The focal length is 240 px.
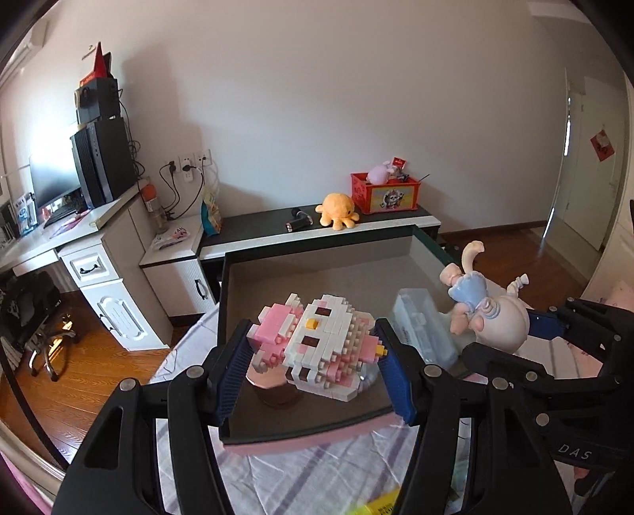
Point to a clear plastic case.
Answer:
(424, 329)

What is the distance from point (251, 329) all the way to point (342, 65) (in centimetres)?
133.1

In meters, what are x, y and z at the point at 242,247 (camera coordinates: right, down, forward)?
(-0.290, -0.054, 1.002)

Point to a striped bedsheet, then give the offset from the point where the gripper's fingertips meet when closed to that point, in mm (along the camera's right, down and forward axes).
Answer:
(317, 468), offset (5, 136, 16)

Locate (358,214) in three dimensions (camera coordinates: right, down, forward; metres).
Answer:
(0.223, -0.219, 1.144)

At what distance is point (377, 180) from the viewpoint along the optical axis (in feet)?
3.82

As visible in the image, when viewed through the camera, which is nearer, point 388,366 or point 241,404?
point 388,366

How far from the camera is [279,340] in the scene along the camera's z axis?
0.10m

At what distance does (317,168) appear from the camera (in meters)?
1.23

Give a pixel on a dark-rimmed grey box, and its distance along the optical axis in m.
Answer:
(317, 246), 0.330 m

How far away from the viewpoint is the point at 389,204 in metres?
1.19

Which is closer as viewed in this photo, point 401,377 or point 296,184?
point 401,377

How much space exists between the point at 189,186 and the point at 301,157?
601 mm

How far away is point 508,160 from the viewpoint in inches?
56.04

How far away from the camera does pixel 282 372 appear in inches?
6.82

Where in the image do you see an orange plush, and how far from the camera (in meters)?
[337,210], 1.068 meters

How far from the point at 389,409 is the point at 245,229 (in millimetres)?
1084

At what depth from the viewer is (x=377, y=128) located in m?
1.16

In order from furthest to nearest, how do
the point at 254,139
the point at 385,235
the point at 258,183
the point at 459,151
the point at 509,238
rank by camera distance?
1. the point at 509,238
2. the point at 459,151
3. the point at 258,183
4. the point at 254,139
5. the point at 385,235

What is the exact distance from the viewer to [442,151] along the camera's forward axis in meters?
1.30

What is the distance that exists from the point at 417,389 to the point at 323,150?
1.27 m

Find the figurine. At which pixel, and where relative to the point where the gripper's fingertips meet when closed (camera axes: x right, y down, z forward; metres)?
[468,293], offset (0.104, -0.013, 0.006)
